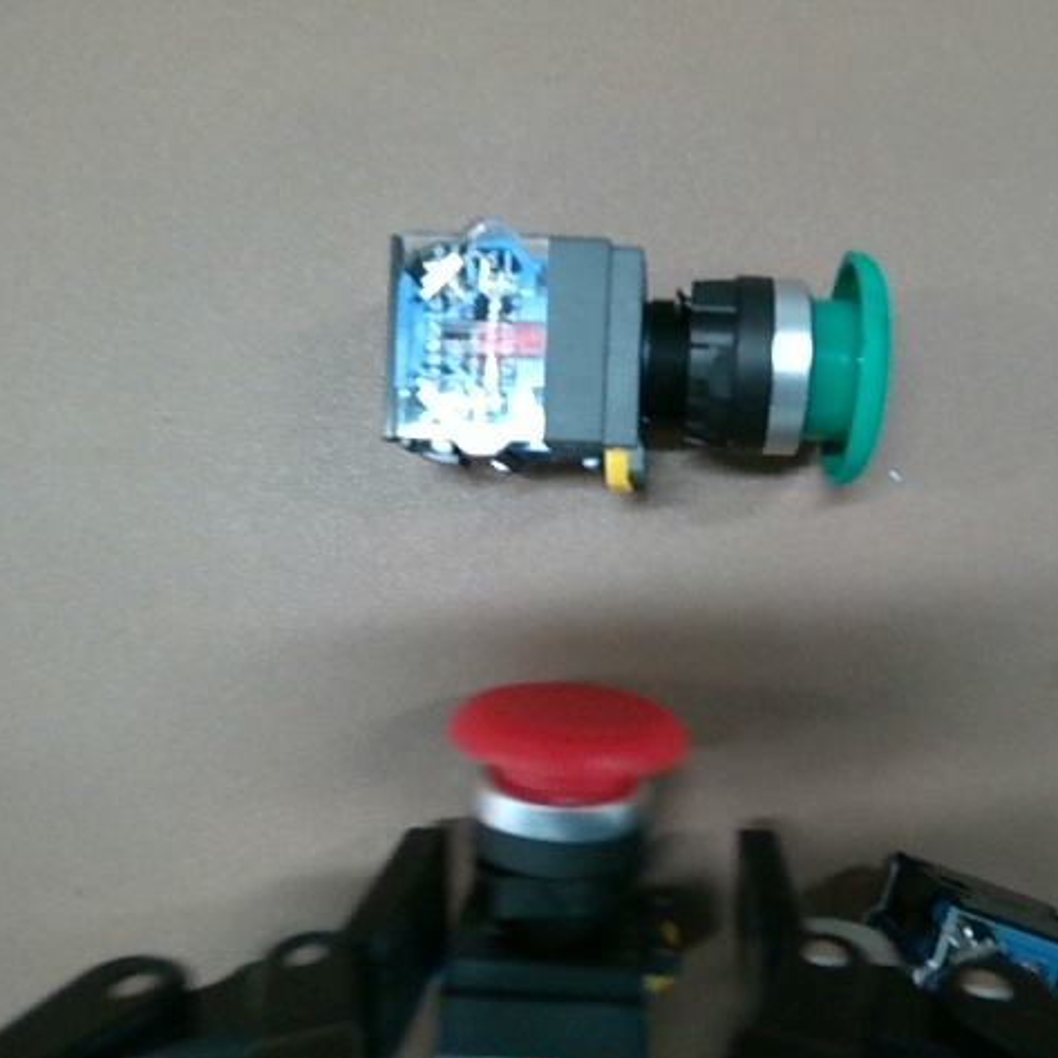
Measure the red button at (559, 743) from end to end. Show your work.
Real size ≈ 4.0 cm
Edges: (455, 743), (685, 743)
Apparent size = 685 − 455 = 230 px
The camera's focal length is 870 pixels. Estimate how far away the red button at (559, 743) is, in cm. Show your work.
Distance = focal length × real size / apparent size = 870 × 4.0 / 230 = 15.1 cm
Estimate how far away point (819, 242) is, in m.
0.165
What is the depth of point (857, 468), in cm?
14.3
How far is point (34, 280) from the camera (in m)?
0.157
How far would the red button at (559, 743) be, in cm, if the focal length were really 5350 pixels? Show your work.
Distance = focal length × real size / apparent size = 5350 × 4.0 / 230 = 93.0 cm
